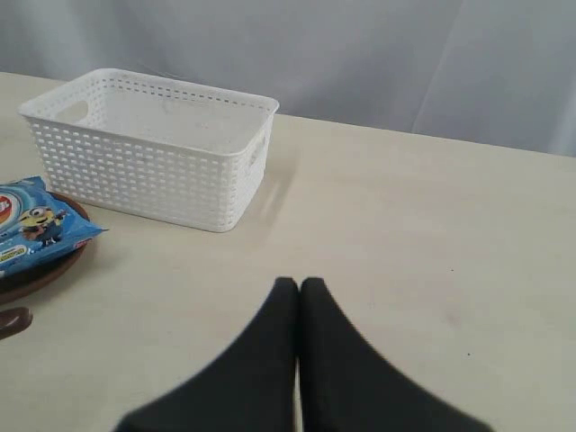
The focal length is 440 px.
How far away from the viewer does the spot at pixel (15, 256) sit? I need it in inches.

12.7

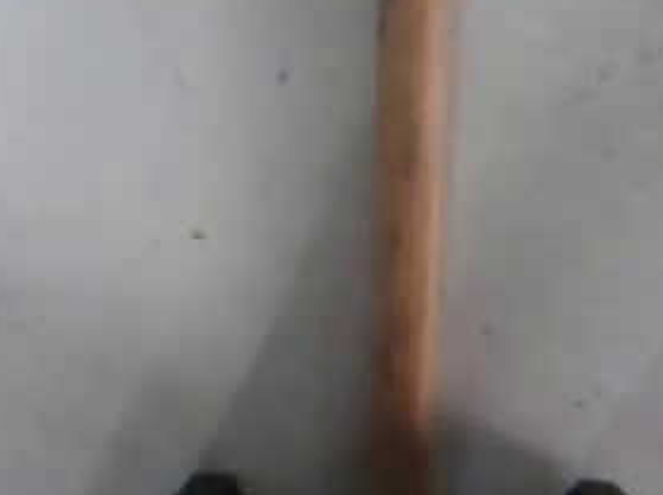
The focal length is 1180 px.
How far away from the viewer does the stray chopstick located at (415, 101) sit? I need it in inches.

4.0

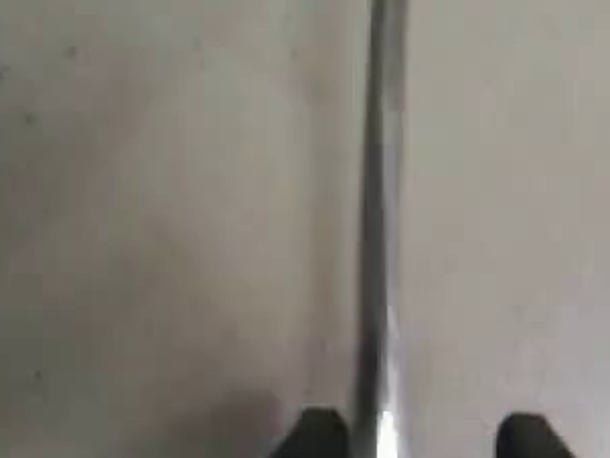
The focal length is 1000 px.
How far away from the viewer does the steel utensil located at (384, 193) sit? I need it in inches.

5.4

